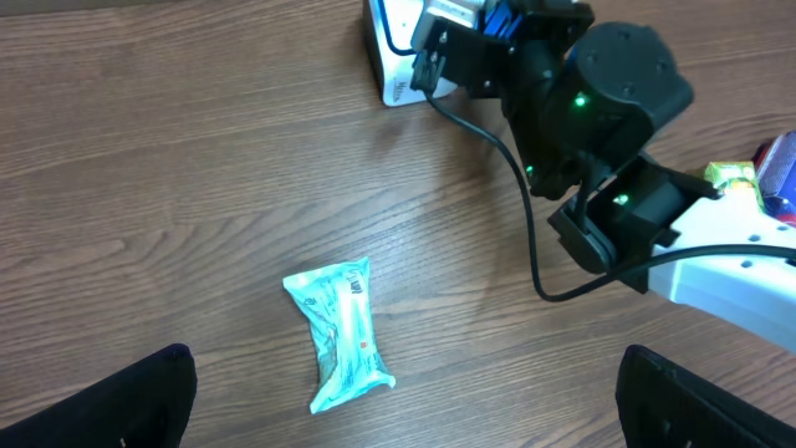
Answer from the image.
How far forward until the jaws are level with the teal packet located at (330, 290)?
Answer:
24.2 cm.
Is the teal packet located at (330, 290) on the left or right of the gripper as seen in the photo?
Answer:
Left.
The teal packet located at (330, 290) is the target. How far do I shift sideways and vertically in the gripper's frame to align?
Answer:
6.5 cm left; 14.9 cm down.
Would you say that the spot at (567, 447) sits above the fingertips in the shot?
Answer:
No.
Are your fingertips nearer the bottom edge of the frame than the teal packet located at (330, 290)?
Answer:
Yes.
